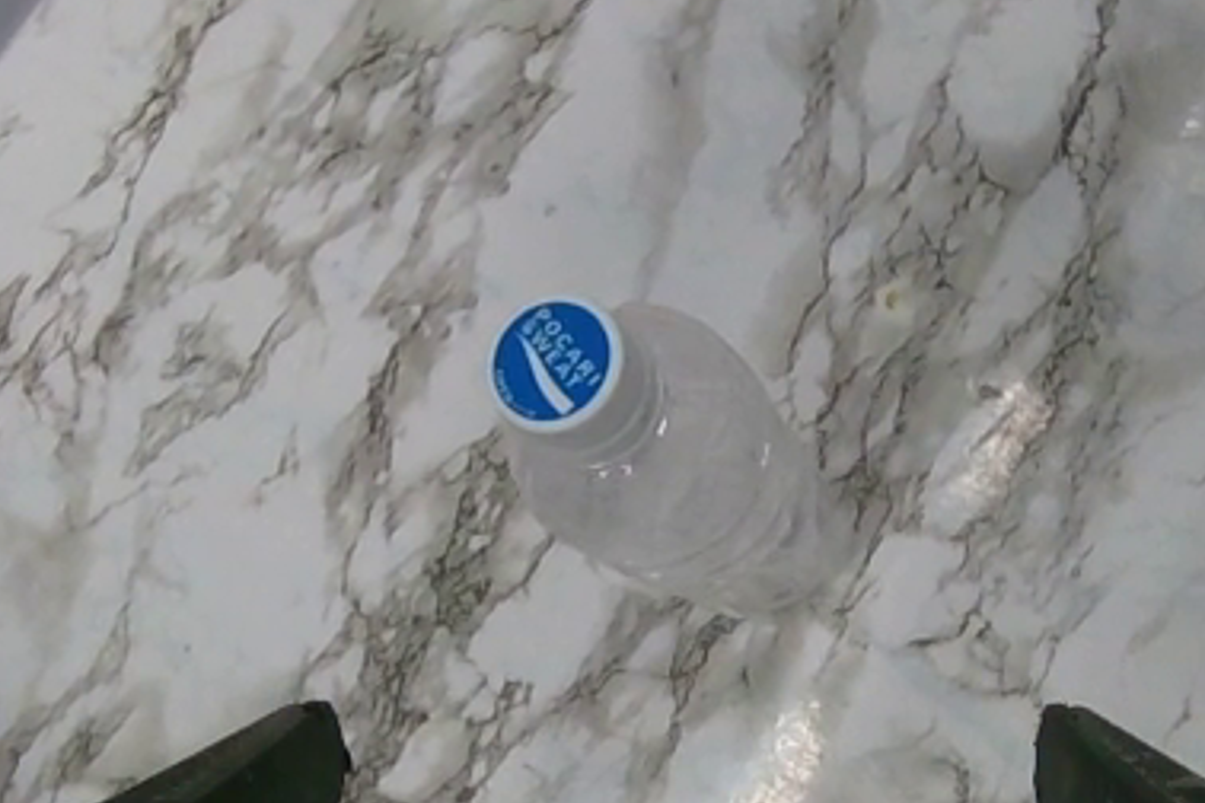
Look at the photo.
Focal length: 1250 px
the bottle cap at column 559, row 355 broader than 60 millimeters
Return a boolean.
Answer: false
